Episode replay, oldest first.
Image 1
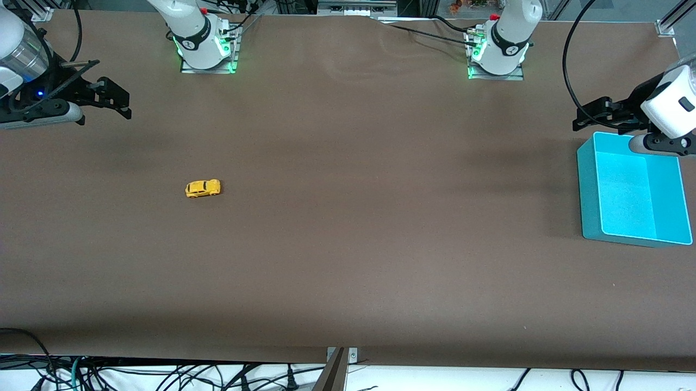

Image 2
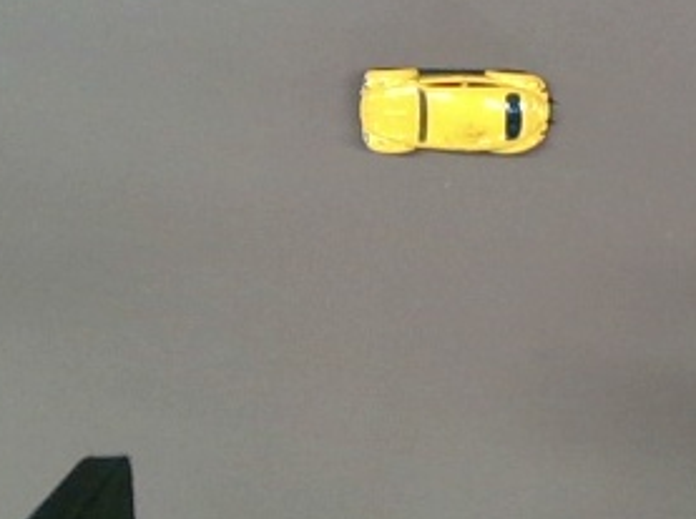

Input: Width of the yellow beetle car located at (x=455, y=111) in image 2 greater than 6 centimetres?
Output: no
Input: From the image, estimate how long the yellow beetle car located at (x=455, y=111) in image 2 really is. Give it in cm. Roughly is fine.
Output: 11
